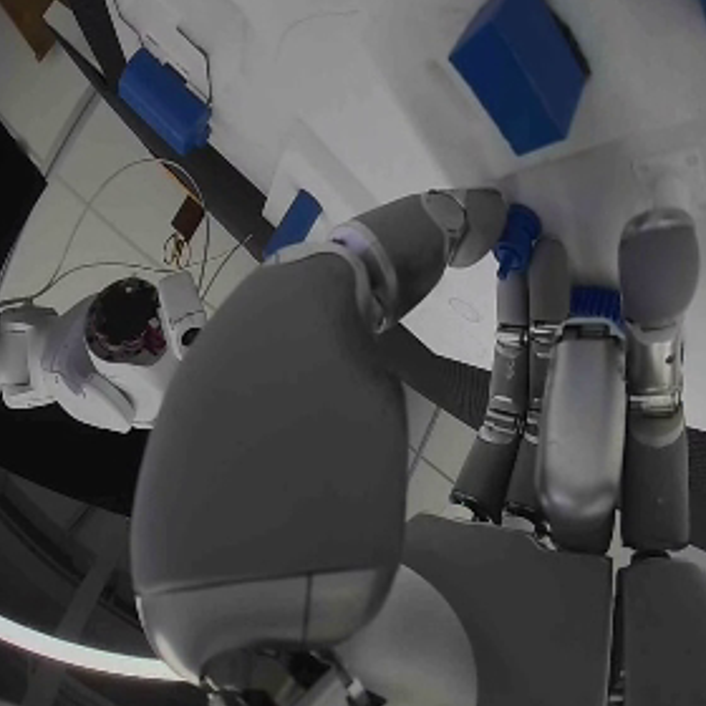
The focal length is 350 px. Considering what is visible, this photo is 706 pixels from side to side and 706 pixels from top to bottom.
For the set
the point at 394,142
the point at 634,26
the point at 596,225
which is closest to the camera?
the point at 634,26

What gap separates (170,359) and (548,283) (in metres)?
0.26

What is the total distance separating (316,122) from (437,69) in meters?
0.09

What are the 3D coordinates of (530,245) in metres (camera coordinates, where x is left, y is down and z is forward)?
(-0.064, -0.032, 0.110)

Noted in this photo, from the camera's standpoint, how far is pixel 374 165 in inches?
5.58

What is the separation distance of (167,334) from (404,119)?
0.22m

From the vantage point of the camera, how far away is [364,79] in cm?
10.2

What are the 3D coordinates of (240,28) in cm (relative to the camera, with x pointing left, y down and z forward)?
(5.2, -10.3, 11.4)

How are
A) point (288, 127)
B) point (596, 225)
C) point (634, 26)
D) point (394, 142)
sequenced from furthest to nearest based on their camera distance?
point (288, 127) > point (394, 142) > point (596, 225) > point (634, 26)

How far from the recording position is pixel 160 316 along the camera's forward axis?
0.25 metres

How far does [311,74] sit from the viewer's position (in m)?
0.12

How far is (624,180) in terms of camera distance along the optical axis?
0.07m

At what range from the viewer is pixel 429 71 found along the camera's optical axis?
0.07m

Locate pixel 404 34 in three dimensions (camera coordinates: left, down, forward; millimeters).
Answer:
(-10, -63, 69)

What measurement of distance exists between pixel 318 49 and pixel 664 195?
115mm

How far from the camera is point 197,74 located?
13.1cm

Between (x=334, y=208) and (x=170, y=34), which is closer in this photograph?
(x=170, y=34)

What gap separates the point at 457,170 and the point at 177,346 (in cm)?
22.0

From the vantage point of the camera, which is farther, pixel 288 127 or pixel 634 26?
pixel 288 127

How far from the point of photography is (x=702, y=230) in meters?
0.06

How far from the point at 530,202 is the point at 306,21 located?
0.09m

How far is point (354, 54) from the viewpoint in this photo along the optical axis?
3.73 inches
